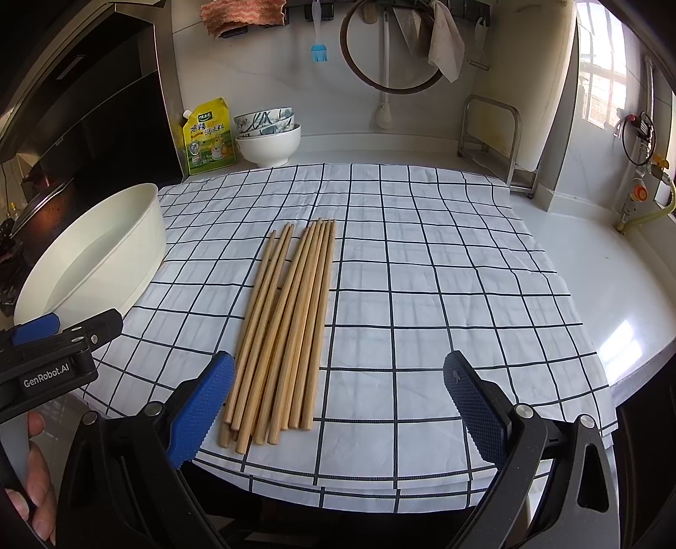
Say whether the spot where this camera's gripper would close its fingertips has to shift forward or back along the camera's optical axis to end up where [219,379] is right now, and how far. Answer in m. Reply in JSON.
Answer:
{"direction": "back", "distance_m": 0.038}

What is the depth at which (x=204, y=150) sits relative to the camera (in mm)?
489

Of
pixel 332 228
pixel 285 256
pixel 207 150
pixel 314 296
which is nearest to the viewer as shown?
pixel 314 296

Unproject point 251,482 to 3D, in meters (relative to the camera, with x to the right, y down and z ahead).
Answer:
(-0.057, 0.126, 0.126)

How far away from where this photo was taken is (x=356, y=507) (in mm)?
117

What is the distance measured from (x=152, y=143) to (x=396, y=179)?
548mm

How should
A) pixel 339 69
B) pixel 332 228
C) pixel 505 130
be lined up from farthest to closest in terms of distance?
pixel 339 69, pixel 505 130, pixel 332 228

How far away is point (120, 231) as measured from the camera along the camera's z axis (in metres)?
0.31

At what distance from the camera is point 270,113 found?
1.237ft

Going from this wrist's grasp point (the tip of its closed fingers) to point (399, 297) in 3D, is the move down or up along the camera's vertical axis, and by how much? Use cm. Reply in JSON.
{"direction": "up", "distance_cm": 2.9}

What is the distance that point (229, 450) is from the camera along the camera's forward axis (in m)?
0.14

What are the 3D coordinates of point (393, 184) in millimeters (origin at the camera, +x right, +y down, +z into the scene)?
(84, -163, 379)

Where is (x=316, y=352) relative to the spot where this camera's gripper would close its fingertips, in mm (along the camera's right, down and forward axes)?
(-18, 10, 57)

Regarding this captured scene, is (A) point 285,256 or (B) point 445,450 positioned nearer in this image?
(B) point 445,450

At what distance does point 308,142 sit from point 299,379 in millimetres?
537

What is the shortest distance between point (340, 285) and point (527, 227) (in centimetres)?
30.1

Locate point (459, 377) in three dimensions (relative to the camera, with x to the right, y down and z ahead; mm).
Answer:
(47, 35, 90)

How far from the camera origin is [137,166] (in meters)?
0.44

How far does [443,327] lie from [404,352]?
0.04 meters

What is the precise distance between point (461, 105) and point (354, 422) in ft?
2.14

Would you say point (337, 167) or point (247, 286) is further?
point (337, 167)

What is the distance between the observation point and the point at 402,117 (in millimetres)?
485

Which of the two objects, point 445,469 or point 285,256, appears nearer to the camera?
point 445,469

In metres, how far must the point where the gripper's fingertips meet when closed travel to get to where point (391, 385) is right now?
0.06

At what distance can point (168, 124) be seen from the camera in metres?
0.39

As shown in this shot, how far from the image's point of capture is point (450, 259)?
260 mm

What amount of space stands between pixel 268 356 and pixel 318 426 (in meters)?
0.06
